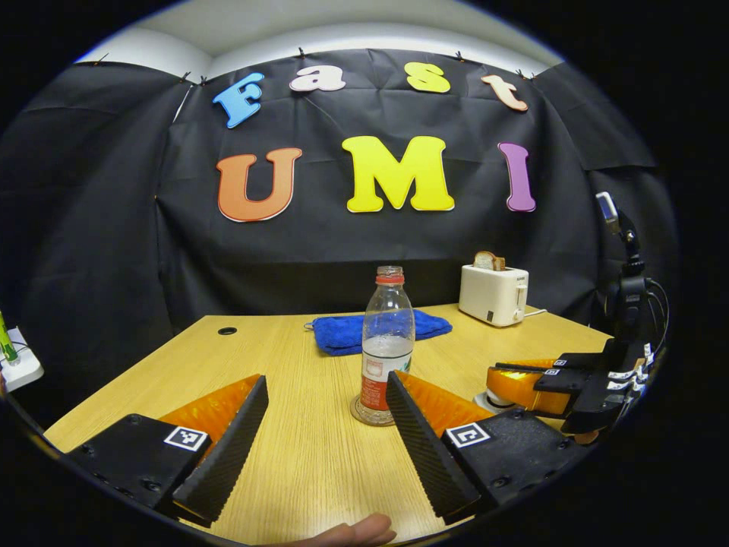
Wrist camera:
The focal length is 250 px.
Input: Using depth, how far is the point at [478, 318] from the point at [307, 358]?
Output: 50.7 cm
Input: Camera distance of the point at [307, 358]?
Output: 45.0 cm
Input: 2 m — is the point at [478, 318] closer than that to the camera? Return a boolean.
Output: true
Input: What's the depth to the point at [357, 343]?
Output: 49.3 cm
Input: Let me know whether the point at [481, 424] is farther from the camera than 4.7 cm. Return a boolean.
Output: true
